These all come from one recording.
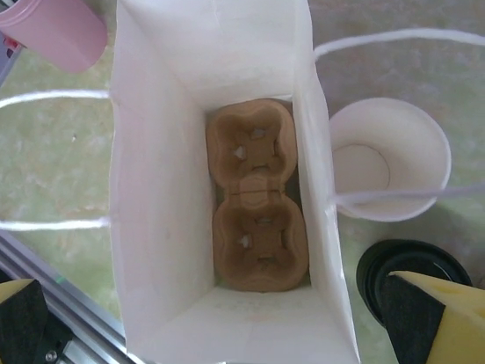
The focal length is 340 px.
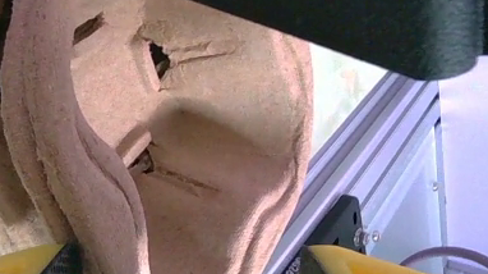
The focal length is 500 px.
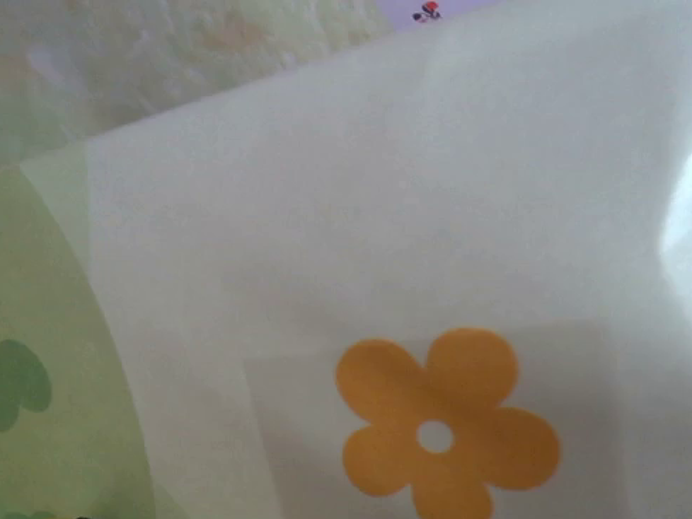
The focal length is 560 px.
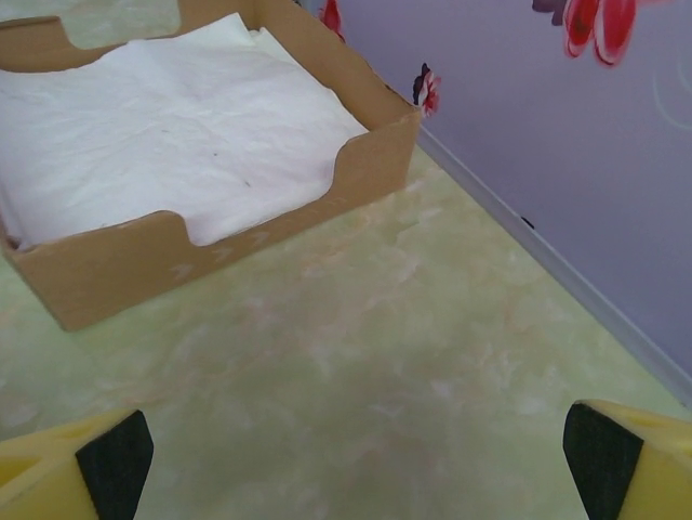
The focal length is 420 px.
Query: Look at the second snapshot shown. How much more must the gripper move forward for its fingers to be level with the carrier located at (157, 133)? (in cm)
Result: 6.8
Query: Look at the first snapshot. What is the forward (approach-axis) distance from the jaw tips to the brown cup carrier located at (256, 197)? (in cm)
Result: 26.0
